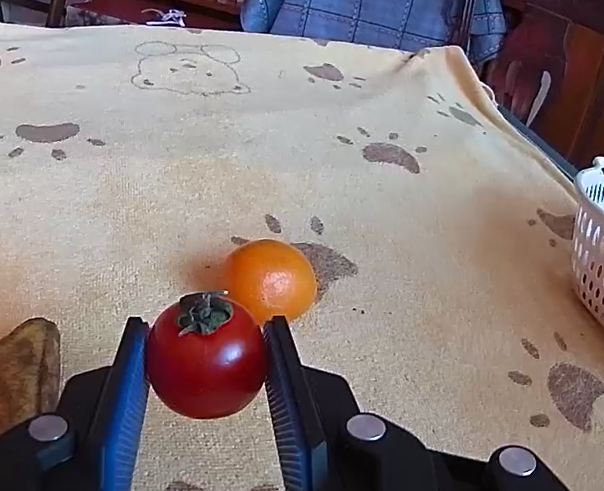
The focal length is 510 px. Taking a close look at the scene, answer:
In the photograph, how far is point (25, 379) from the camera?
5.50 inches

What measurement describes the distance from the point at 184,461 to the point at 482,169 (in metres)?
0.34

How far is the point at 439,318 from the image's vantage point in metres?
0.25

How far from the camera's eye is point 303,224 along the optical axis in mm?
286

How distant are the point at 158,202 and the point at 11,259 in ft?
0.28

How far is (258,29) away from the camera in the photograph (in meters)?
1.23

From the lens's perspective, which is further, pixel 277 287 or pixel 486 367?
pixel 486 367

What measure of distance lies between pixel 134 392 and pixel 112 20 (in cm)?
150.0

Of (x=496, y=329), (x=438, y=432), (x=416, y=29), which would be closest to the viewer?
(x=438, y=432)

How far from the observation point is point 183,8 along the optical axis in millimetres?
1507

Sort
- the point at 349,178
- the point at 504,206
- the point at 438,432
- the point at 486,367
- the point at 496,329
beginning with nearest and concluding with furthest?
the point at 438,432 → the point at 486,367 → the point at 496,329 → the point at 349,178 → the point at 504,206

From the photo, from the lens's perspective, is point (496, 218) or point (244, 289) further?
point (496, 218)

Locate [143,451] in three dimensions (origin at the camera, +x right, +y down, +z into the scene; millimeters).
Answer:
(-52, 73, 159)

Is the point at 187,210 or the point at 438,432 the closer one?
the point at 438,432

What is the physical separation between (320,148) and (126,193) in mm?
150

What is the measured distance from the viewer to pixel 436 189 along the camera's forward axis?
35.3 cm

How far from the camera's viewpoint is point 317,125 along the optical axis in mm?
383

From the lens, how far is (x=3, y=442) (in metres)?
0.07

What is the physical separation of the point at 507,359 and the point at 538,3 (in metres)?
1.01

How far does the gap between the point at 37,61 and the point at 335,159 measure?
0.26m

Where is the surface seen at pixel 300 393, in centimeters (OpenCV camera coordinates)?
(0.0, 2.7, 9.0)

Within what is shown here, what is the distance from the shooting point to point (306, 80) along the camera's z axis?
464 mm

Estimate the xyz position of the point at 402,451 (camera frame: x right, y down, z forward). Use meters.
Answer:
(0.017, 0.033, 0.075)
